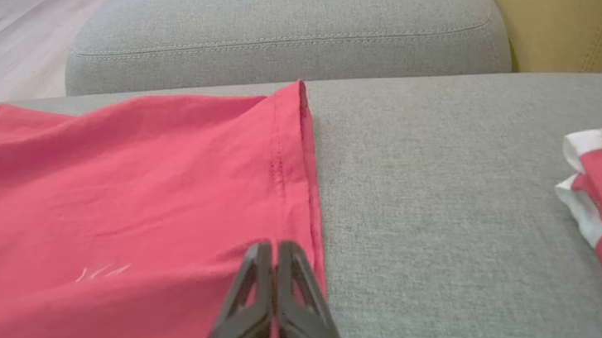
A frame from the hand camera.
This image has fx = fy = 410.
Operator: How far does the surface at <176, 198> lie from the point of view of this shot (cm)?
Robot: 19.3 cm
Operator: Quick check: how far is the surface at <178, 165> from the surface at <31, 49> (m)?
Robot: 1.594 m
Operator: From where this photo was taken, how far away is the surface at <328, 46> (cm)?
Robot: 46.9 cm
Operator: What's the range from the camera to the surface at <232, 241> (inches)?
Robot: 6.6 in
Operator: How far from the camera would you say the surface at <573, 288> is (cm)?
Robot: 15.6 cm
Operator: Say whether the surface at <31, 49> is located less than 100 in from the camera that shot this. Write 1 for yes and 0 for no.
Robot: 1
